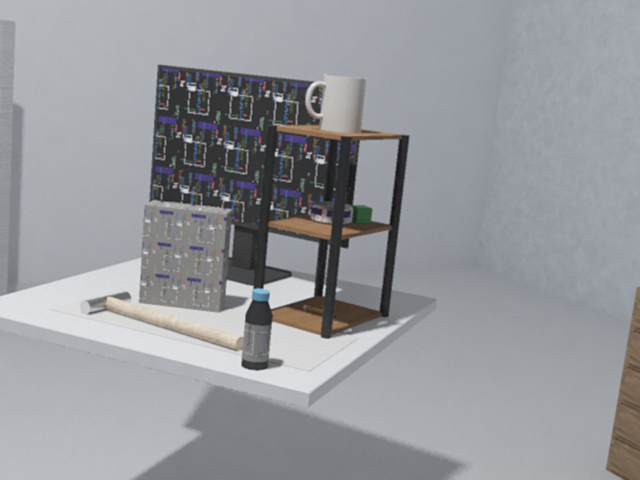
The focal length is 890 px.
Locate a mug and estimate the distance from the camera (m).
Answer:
(339, 103), 1.697 m

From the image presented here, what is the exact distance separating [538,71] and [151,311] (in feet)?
14.080

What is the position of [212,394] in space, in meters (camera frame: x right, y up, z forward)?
(-0.391, -0.562, 3.254)

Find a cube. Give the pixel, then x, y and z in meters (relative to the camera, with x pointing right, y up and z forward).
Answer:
(361,214), at (0.084, 0.052, 1.818)

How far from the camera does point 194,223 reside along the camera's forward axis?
1758mm

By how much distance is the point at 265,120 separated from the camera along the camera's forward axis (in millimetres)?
2053

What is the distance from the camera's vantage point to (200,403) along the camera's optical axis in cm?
315.9

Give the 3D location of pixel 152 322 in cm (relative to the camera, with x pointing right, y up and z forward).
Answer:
(-31.1, -15.3, 166.1)

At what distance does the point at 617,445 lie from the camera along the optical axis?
9.454 feet

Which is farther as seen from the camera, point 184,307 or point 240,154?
point 240,154

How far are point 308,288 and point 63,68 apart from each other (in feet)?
9.083

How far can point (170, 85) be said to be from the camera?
2181 millimetres

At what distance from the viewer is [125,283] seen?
6.386 ft

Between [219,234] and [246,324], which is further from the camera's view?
[219,234]

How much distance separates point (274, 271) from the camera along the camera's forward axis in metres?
2.152

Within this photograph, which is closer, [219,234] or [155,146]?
[219,234]

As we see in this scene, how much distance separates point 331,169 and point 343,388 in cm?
170.3

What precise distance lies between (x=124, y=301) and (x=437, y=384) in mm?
2120

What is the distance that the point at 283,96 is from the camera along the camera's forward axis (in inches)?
79.57
